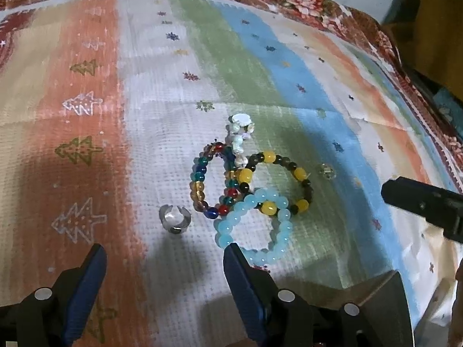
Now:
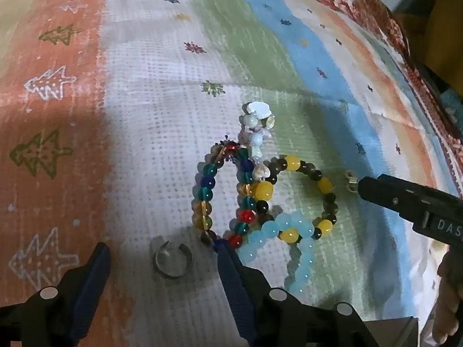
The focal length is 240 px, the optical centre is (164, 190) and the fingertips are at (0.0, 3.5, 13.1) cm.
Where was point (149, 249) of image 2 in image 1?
[158, 213]
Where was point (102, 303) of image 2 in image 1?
[122, 248]
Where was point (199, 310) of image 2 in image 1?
[197, 258]
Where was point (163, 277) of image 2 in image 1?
[169, 232]
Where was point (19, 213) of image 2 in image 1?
[62, 189]
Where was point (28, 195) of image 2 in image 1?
[70, 176]
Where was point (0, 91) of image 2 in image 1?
[43, 108]
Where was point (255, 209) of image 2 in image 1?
[238, 189]
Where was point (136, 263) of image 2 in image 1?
[149, 221]
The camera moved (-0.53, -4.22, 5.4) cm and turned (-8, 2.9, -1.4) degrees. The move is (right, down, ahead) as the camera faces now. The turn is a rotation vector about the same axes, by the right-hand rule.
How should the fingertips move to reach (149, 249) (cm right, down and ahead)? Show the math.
Same point in image 1: (158, 213)
Lens distortion: small
Corrected for the turn = (158, 213) rotated by (8, -2.9, 1.4) degrees = (146, 179)
Shift in y = 179 - 249 = -70 px
Pixels from centre = 179 - 190 = -11 px
Depth = (focal length × move down - pixels from centre × move ahead) / shift = (240 × (-4.22) - (-11) × 5.4) / (-70) = (-1012.8 - (-59.4)) / (-70) = -953.4 / (-70) = 13.6 cm
Right of the camera = (x - centre x) × depth / focal length = (149 - 164) × 13.6 / 240 = -0.8 cm
Down from the camera = (y - centre y) × depth / focal length = (249 - 190) × 13.6 / 240 = 3.3 cm
From the fingertips = (right, down, depth) - fingertips = (-0.8, 3.3, 13.6) - (0.0, 3.5, 13.1) = (-0.8, -0.2, 0.5) cm
Between the fingers? maybe
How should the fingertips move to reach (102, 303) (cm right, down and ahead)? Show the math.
Same point in image 1: (122, 248)
Lens distortion: too large to triangulate
Depth by eye ≈ 11.5 cm
Right of the camera ≈ -3.3 cm
Down from the camera ≈ 6.1 cm
From the fingertips = (right, down, depth) - fingertips = (-3.3, 6.1, 11.5) - (0.0, 3.5, 13.1) = (-3.3, 2.6, -1.6) cm
Between the fingers? no
